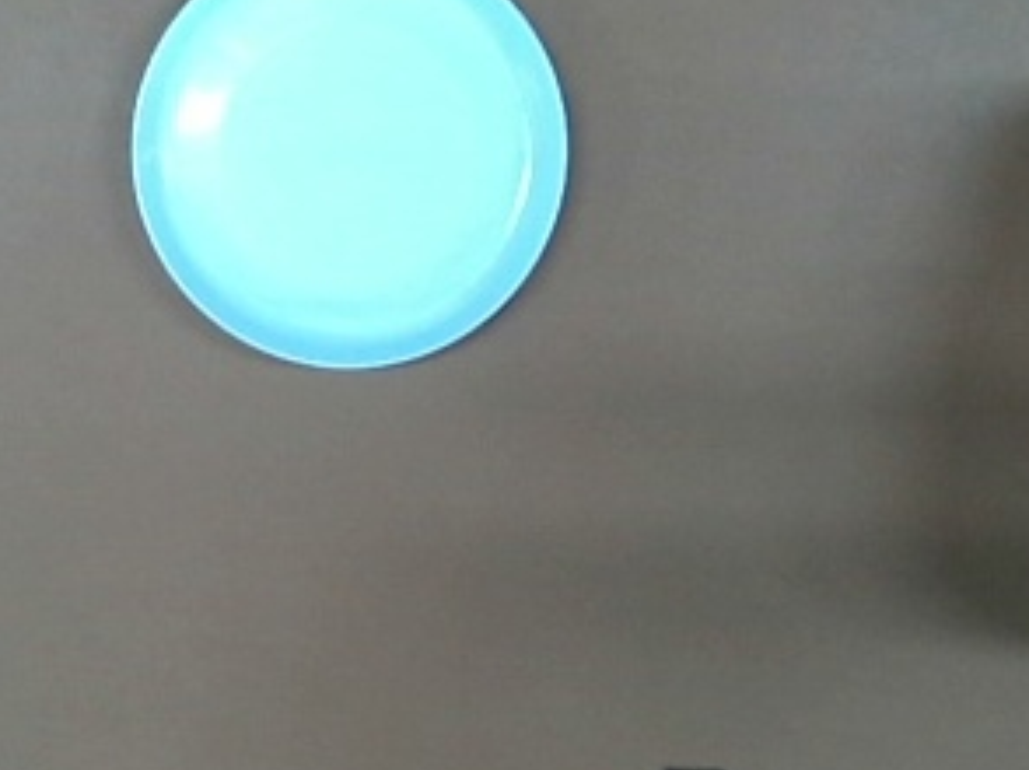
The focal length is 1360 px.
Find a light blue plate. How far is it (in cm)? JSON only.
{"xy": [351, 110], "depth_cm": 58.9}
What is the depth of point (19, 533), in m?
0.611
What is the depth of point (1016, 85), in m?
0.594
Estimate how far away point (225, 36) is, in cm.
58.3
